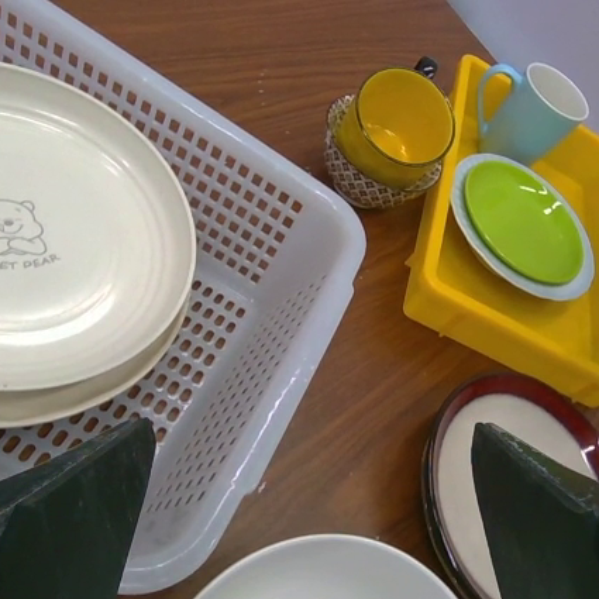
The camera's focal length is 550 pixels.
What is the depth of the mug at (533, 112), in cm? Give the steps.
Physical size ≈ 9.9 cm
Opposite edges: (530, 65), (536, 160)
Apparent size = sqrt((536 - 530)^2 + (160 - 65)^2) = 95 px
Depth = focal length * physical size / apparent size = 550 * 9.9 / 95 = 57.3 cm
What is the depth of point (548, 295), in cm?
52.1
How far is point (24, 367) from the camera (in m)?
0.272
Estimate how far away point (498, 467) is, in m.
0.124
